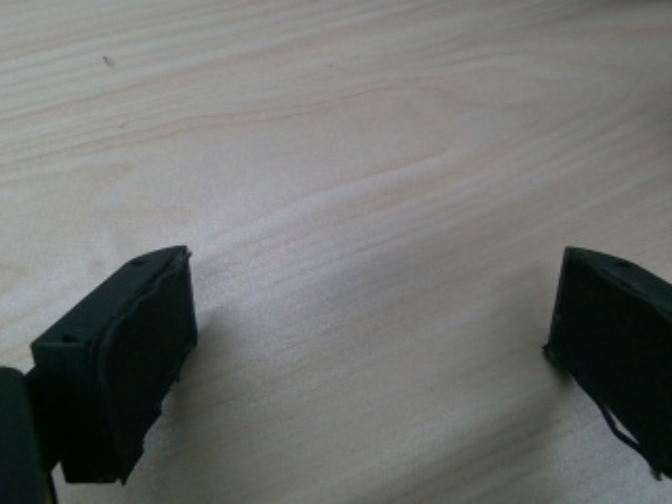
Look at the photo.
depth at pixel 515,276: 4.5 inches
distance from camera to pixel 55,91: 5.6 inches
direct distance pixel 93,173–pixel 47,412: 3.3 inches
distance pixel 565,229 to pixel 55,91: 6.2 inches
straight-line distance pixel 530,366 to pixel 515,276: 0.9 inches
